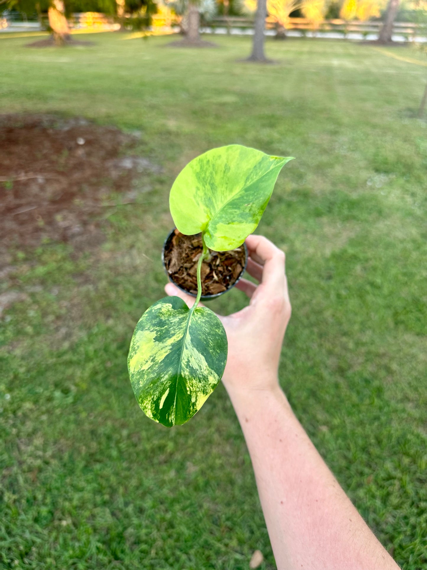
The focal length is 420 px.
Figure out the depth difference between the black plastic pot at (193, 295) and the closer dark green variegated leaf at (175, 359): 0.138 m.
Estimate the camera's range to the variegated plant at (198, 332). 0.290 m.
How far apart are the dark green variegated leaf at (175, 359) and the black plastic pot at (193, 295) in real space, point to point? 0.144 m.
